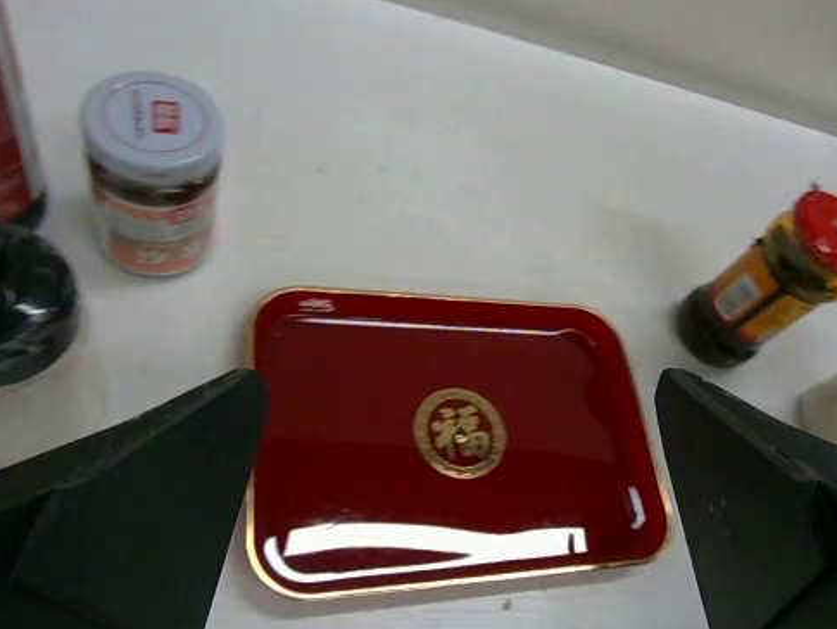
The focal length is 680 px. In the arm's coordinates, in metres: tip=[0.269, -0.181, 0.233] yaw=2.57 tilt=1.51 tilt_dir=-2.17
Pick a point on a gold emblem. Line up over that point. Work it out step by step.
Gold emblem: pixel (459, 429)
Where the gripper would land: (288, 595)
Offset right in the picture ≈ 0.082 m
Offset up in the picture ≈ 0.099 m
Picture right, in the arm's axes = (cos(yaw), sin(yaw)) = (cos(2.57), sin(2.57)) = (-0.841, 0.541)
Picture up, in the arm's axes = (-sin(yaw), cos(yaw)) = (-0.541, -0.841)
Move = offset right * picture right + offset up * picture up = 0.082 * (-0.841, 0.541) + 0.099 * (-0.541, -0.841) = (-0.123, -0.039) m
New position = tip + move = (0.269, -0.181) + (-0.123, -0.039) = (0.146, -0.220) m
Length of the move = sqrt((-0.123)^2 + (-0.039)^2) = 0.129 m
Lined up before moving (within 0.02 m)? 0.129 >= 0.02, so no
